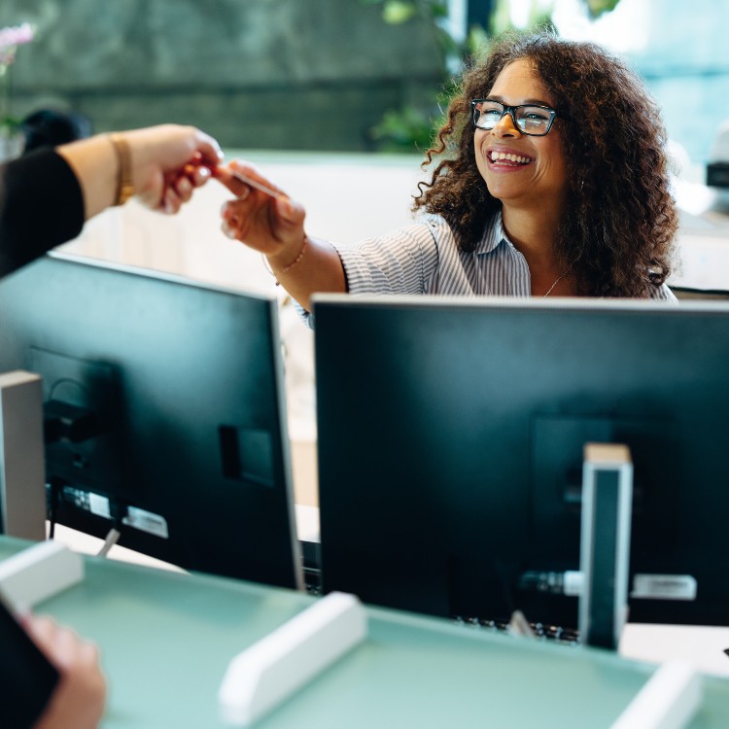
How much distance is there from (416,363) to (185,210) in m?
2.74

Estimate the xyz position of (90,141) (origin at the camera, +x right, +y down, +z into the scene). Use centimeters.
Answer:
(-32, -26, 115)

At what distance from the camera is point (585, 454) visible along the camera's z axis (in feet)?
3.30

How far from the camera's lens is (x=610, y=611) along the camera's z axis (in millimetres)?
1038

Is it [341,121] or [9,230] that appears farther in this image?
[341,121]

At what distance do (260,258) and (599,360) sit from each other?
104 inches

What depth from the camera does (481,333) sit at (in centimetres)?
103

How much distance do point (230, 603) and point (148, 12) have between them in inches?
147

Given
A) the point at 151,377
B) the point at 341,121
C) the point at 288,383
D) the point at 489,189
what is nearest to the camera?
the point at 151,377

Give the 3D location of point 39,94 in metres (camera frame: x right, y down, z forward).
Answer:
(-1.52, -1.26, 4.62)

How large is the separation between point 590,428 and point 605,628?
8.5 inches

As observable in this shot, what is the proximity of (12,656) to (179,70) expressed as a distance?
3.92 meters

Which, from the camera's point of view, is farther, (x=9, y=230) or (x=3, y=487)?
(x=3, y=487)

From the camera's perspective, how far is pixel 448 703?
3.21 ft

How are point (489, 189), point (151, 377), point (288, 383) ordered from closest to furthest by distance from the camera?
point (151, 377)
point (489, 189)
point (288, 383)

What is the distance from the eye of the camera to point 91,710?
0.84 meters

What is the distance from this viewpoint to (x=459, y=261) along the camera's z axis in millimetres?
1962

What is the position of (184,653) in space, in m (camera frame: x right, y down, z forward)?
(-0.19, 0.31, 1.06)

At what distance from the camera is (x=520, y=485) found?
1059 mm

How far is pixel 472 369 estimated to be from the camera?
41.1 inches

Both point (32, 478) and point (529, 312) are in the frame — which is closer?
point (529, 312)

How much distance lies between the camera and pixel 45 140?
3.33 metres

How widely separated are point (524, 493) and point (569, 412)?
101mm
